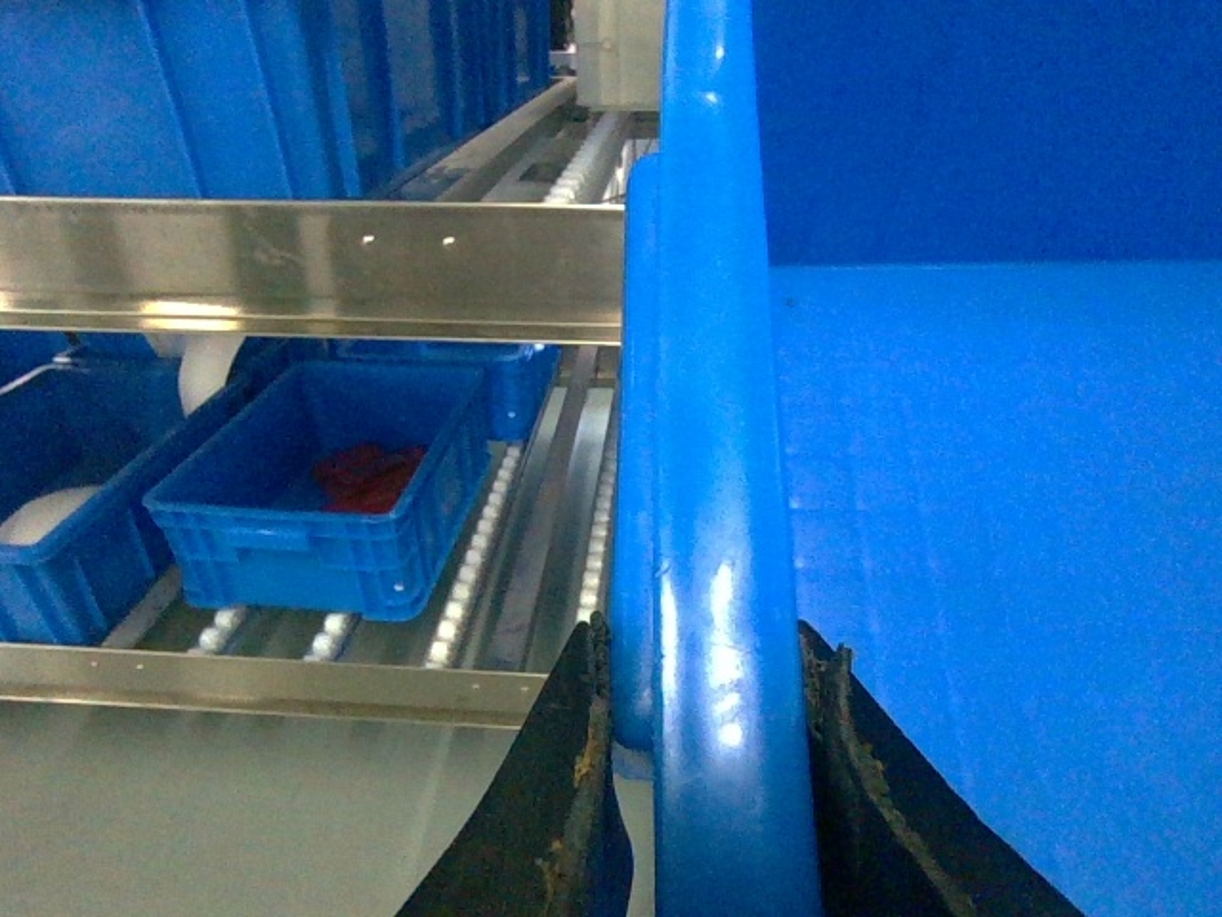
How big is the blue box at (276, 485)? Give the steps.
Real span ≈ 38.7 cm
Edge pixels: (166, 479), (473, 497)
Span in pixels = √((473 − 166)² + (497 − 479)²) = 308 px
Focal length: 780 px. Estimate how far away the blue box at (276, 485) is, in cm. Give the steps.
Depth = focal length × real span ÷ span in pixels = 780 × 38.7 ÷ 308 = 98.0 cm
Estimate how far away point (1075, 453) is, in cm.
26.5
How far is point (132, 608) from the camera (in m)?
0.960
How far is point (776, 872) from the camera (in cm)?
6.8
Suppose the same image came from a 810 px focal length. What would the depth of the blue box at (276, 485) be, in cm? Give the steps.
Depth = focal length × real span ÷ span in pixels = 810 × 38.7 ÷ 308 = 101.8 cm
